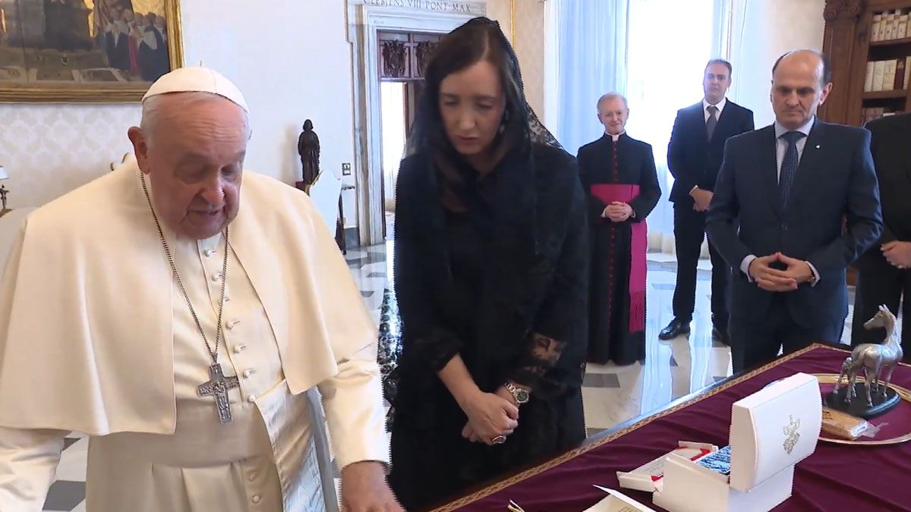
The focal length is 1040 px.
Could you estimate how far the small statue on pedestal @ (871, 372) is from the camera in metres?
The small statue on pedestal @ (871, 372) lies at roughly 2.67 m from the camera.
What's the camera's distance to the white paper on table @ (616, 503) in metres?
Seen from the camera, the white paper on table @ (616, 503) lies at a depth of 2.30 m.
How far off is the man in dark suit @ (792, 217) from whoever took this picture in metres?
The camera depth at the man in dark suit @ (792, 217) is 3.64 m.
